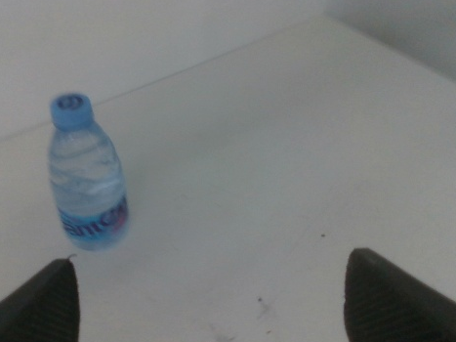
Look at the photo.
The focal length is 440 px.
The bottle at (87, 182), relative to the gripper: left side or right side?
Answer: left
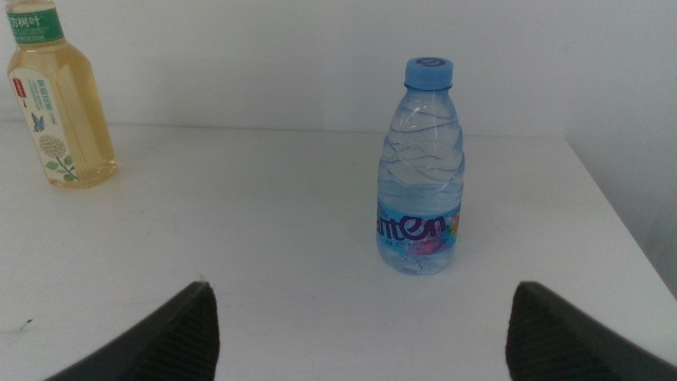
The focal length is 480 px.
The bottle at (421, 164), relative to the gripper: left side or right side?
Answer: right
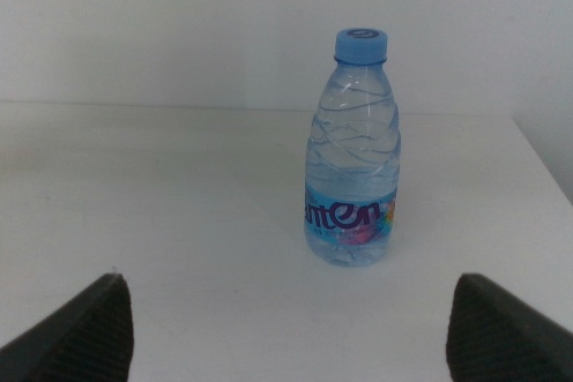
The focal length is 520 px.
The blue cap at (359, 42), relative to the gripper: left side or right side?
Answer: right
